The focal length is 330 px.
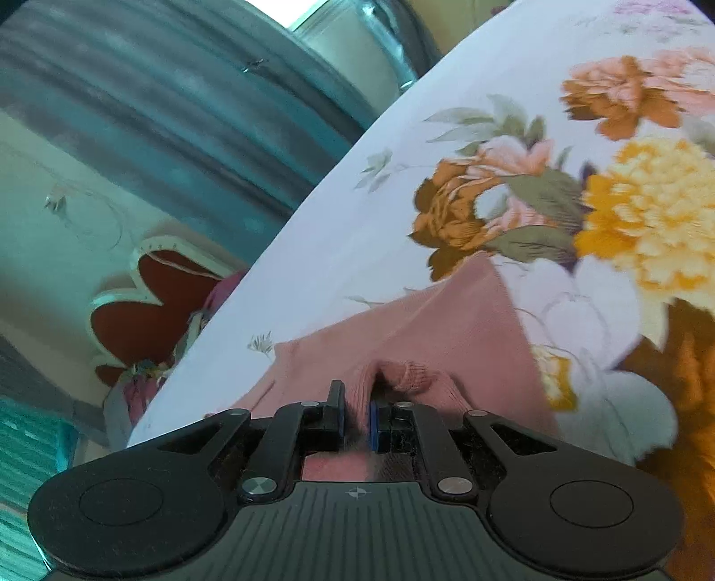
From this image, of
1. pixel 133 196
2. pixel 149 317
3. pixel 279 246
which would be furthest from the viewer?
pixel 149 317

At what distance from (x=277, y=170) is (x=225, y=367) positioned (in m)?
0.956

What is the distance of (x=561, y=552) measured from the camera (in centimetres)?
3.6

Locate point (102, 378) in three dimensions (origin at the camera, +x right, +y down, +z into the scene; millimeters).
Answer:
(-1699, 449, 1719)

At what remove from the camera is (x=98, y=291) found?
4.479 feet

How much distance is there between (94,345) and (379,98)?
6.698 feet

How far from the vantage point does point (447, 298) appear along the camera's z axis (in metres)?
0.185

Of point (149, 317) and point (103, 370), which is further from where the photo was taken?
point (103, 370)

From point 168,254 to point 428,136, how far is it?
1367mm

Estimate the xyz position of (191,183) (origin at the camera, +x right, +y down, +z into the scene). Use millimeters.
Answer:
(-620, -482, 1080)

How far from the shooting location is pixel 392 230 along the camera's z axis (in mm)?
266

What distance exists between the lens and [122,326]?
1489 mm

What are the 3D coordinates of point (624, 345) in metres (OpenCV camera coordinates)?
(0.119, 0.015, 0.112)

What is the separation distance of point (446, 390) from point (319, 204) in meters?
0.304

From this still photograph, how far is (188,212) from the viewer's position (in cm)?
116.2

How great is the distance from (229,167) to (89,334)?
4.420 ft

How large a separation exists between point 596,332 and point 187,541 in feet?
0.544

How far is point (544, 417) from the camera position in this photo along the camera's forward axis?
12.9 centimetres

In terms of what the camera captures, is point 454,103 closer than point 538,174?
No

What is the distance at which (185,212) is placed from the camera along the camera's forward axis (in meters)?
1.160

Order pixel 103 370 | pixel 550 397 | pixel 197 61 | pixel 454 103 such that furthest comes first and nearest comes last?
pixel 103 370 > pixel 197 61 > pixel 454 103 > pixel 550 397

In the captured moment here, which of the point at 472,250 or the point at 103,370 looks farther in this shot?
the point at 103,370

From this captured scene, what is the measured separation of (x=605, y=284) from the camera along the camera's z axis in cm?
12.9
